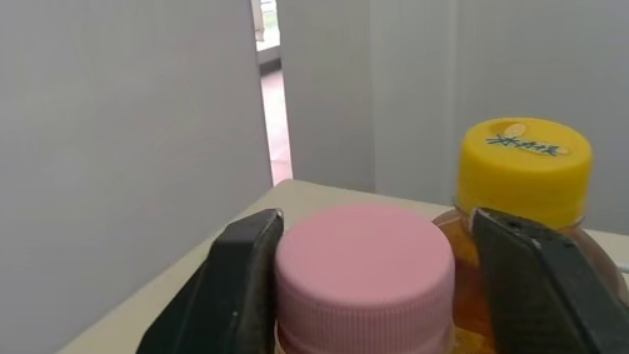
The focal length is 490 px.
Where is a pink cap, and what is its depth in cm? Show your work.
Position in the image: (364, 270)
Edges: (278, 297), (452, 297)
Apparent size = 452 - 278 = 174 px
True size: about 2.8 cm
Distance from the camera = focal length * true size / apparent size = 490 * 2.8 / 174 = 7.9 cm
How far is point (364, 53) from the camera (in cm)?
83.0
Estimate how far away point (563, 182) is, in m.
0.099
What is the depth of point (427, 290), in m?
0.072
